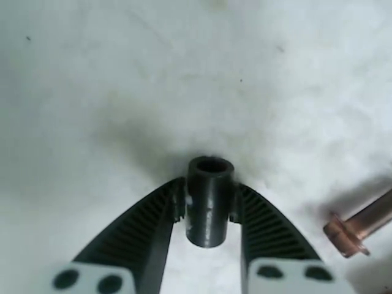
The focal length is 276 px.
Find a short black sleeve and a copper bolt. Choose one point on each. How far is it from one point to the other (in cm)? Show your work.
Short black sleeve: pixel (210, 198), depth ≈ 10.7 cm
Copper bolt: pixel (358, 225), depth ≈ 10.9 cm
Difference in the image plane ≈ 5.9 cm
Depth difference = 10.9 − 10.7 = 0.2 cm
Distance = √(difference in the image plane² + depth difference²) = √(5.9² + 0.2²) = 5.9 cm
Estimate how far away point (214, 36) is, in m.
0.092
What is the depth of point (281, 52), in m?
0.095
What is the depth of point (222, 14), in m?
0.090
